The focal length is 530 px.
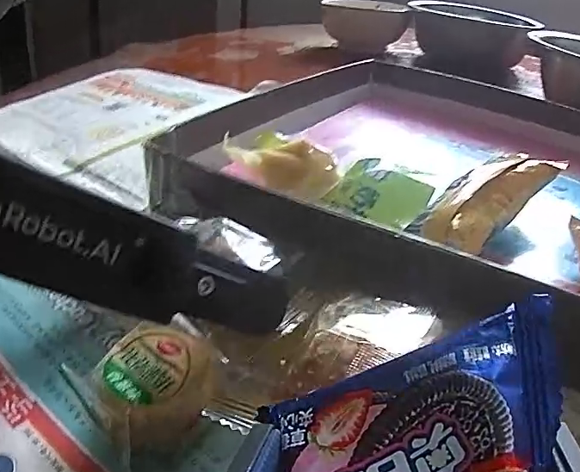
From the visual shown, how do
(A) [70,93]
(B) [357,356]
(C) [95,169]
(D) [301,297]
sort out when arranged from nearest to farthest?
(B) [357,356] → (D) [301,297] → (C) [95,169] → (A) [70,93]

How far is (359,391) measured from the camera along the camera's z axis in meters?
0.112

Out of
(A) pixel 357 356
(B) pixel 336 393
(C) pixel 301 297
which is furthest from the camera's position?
(C) pixel 301 297

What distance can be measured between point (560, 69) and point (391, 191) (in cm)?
24.1

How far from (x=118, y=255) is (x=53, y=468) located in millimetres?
88

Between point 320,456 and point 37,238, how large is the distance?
0.237 feet

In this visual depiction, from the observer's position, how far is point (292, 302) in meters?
0.163

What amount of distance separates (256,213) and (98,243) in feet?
0.379

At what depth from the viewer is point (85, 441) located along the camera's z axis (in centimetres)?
14.9

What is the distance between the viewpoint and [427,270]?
16.9 centimetres

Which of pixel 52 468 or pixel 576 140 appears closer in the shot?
pixel 52 468

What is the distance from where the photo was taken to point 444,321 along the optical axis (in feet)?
0.506

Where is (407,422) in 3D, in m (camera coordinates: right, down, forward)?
(0.023, 0.038, 0.100)

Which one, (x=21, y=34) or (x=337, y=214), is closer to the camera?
(x=337, y=214)

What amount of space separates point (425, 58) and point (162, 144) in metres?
0.454

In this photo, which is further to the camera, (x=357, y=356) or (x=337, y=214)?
(x=337, y=214)

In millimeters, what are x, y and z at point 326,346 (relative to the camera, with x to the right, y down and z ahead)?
(10, 30, 142)

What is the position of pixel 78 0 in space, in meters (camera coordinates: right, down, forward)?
(-0.610, -0.646, 1.278)

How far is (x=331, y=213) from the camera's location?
0.182 meters

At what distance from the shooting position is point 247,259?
0.553ft

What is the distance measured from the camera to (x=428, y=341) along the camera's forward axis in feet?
0.462

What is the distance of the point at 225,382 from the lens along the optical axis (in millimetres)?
152

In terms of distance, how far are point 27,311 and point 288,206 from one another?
0.118 m
